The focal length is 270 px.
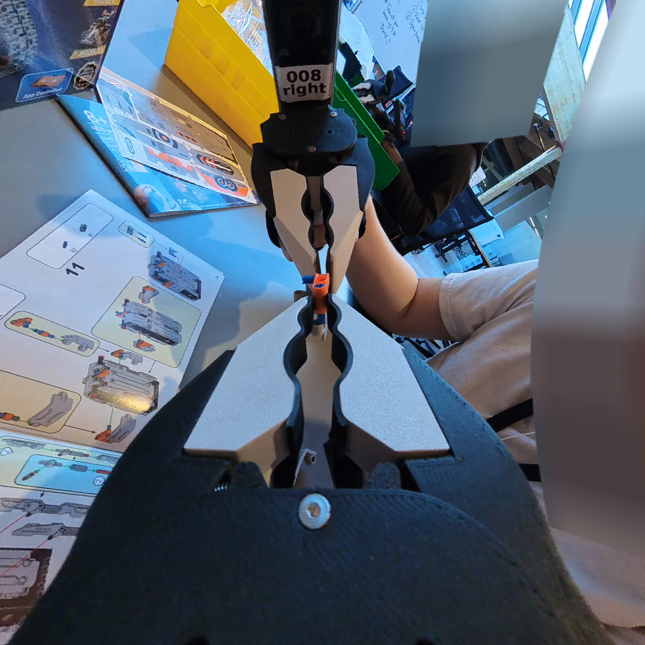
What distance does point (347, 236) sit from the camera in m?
0.178

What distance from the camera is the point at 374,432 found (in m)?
0.068

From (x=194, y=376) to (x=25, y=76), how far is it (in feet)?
0.827

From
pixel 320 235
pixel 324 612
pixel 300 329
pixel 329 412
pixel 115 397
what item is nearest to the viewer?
pixel 324 612

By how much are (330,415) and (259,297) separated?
162 mm

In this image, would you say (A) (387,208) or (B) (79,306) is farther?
(A) (387,208)

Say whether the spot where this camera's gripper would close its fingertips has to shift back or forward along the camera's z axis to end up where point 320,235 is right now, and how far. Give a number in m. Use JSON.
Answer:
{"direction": "forward", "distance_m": 0.100}

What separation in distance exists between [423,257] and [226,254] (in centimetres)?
468.2

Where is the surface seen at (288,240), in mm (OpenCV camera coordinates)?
(-22, -55, 180)

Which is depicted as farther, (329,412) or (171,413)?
(329,412)

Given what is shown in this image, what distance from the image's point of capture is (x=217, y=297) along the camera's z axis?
0.274 metres

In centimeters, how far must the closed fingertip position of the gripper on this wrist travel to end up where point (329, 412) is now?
20.8

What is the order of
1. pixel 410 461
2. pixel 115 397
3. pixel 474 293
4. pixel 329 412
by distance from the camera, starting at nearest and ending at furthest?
pixel 410 461 < pixel 115 397 < pixel 329 412 < pixel 474 293

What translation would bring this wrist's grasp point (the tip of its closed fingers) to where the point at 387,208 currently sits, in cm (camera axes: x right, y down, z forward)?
(24.1, -40.6, 84.4)

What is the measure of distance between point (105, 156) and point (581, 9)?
7744 mm

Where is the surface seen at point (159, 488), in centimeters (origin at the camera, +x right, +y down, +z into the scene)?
(-3.5, 3.5, 5.7)

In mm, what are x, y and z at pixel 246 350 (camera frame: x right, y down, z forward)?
(-27, 10, 95)

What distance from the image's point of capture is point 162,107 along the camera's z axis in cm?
33.6

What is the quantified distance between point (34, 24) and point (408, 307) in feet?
1.504

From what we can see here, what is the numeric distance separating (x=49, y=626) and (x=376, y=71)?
4239 millimetres

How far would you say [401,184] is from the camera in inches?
35.43

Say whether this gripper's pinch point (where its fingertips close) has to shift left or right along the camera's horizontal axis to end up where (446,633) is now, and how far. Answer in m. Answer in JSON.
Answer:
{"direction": "right", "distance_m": 0.018}

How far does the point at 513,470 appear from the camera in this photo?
60mm

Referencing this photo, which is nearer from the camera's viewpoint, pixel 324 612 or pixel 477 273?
pixel 324 612

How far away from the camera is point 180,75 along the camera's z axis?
388mm

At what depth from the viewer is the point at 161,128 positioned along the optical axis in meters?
0.317

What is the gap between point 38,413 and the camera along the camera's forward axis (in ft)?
0.482
